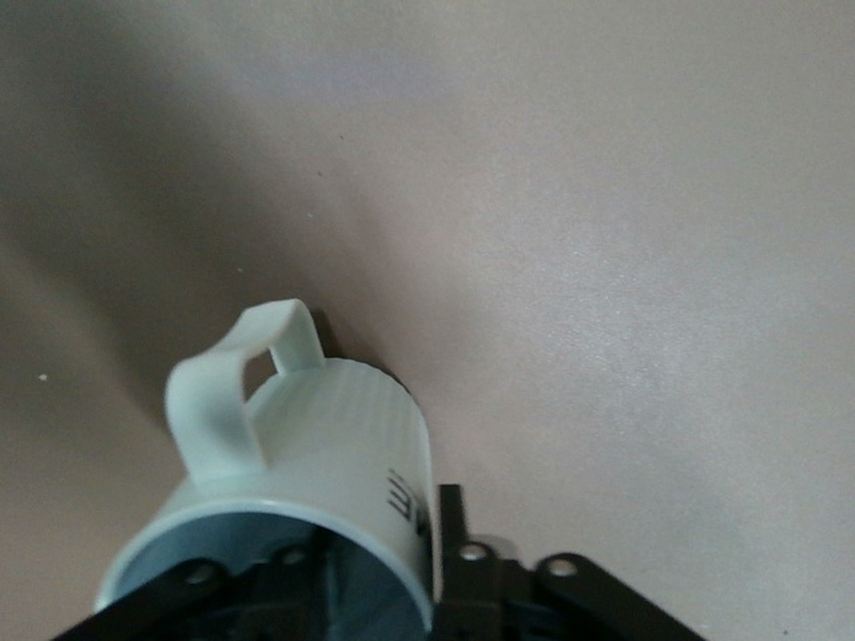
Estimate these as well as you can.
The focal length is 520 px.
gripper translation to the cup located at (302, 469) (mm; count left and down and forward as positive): (20, -29, -36)
